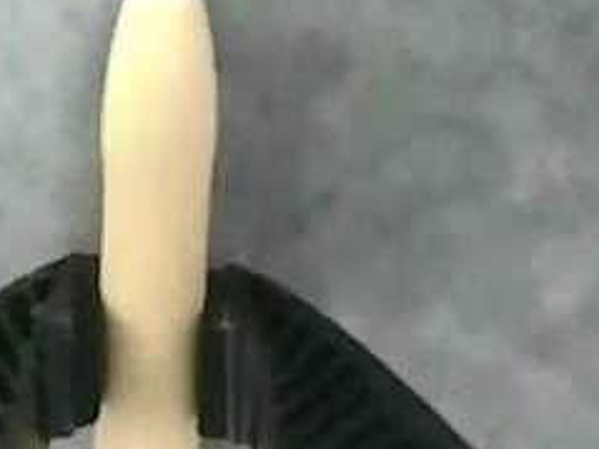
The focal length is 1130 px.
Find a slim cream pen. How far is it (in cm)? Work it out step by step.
Location: (159, 114)
Opposite edges: (102, 323), (200, 327)
Apparent size = sqrt((200 - 102)^2 + (327 - 323)^2) = 98 px
Physical size ≈ 1.0 cm
Distance = focal length * physical size / apparent size = 1130 * 1.0 / 98 = 11.5 cm
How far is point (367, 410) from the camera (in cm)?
10.4
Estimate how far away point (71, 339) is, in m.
0.111
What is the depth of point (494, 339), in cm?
12.9
